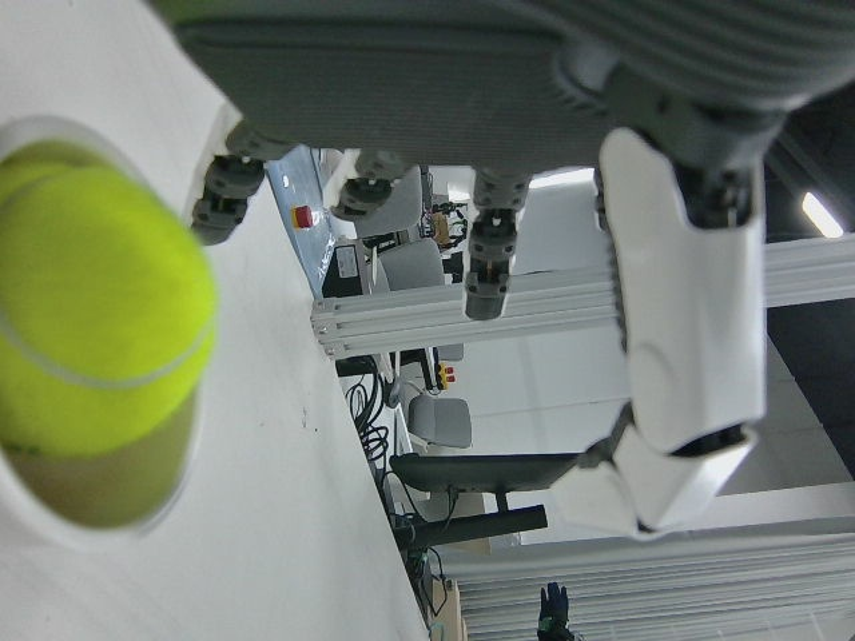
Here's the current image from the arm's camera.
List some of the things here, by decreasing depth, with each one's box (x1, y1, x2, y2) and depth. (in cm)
- black monitor: [390, 454, 578, 494]; 92.5 cm
- yellow tennis ball: [0, 146, 216, 457]; 15.0 cm

